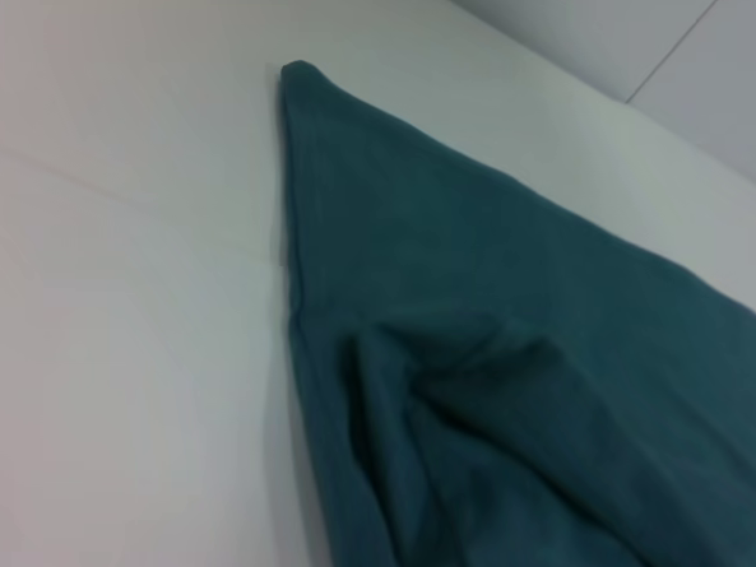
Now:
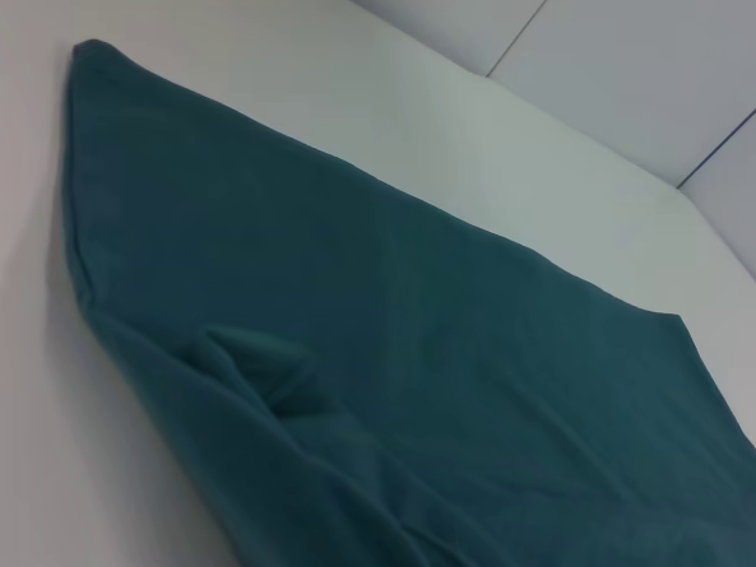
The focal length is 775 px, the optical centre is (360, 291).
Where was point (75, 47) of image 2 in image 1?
[284, 68]
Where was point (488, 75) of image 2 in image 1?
[628, 102]
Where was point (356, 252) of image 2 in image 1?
[528, 261]
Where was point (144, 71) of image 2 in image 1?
[340, 92]
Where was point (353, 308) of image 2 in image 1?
[531, 312]
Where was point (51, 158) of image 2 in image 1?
[277, 165]
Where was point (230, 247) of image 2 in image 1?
[423, 249]
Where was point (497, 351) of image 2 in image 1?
[664, 362]
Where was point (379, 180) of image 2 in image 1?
[541, 196]
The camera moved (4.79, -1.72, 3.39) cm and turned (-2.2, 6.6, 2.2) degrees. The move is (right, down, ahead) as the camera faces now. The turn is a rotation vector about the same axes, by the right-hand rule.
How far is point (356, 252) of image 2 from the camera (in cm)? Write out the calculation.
Match in image 1: (528, 261)
Lens distortion: small
With the camera's turn undone = (528, 261) rotated by (2.2, -6.6, -2.2) degrees = (435, 227)
Shift in x = 435 - 356 = 79 px
Pixels from centre = 435 - 360 = 75 px
Depth = (focal length · move right - pixels from centre · move ahead) / shift = (775 · 4.79 - 75 · 3.39) / 79 = (3712.25 - 254.25) / 79 = 3458 / 79 = 43.8 cm
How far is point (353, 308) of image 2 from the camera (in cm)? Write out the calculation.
Match in image 1: (531, 312)
Lens distortion: small
With the camera's turn undone = (531, 312) rotated by (2.2, -6.6, -2.2) degrees = (439, 277)
Shift in x = 439 - 353 = 86 px
Pixels from centre = 439 - 360 = 79 px
Depth = (focal length · move right - pixels from centre · move ahead) / shift = (775 · 4.79 - 79 · 3.39) / 86 = (3712.25 - 267.81) / 86 = 3444.44 / 86 = 40.1 cm
